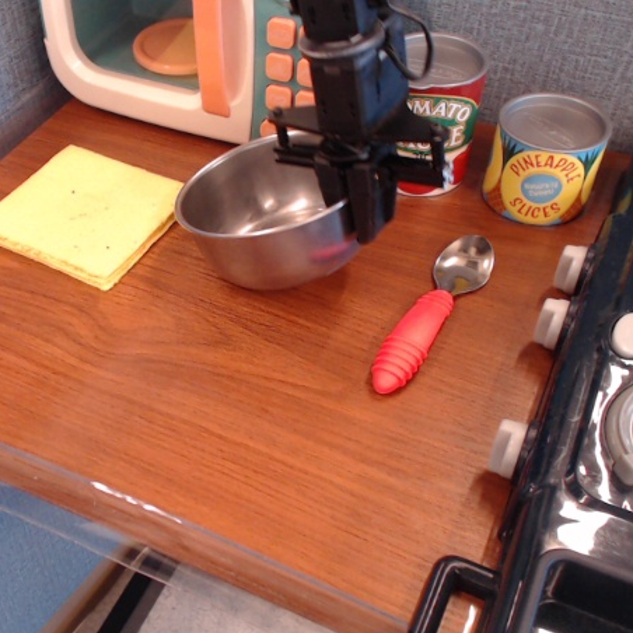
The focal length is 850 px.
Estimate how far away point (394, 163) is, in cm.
42.9
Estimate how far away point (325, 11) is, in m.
0.386
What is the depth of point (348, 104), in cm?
41.2
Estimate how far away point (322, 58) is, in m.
0.393
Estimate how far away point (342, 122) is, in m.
0.421
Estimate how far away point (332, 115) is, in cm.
42.2
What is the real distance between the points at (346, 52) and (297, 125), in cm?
6.0
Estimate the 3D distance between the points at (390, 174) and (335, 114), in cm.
4.2
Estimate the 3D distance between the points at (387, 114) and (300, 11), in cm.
6.7
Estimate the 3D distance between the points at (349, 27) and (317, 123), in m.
0.061
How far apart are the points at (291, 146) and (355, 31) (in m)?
0.088
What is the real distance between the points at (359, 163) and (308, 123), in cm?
3.3
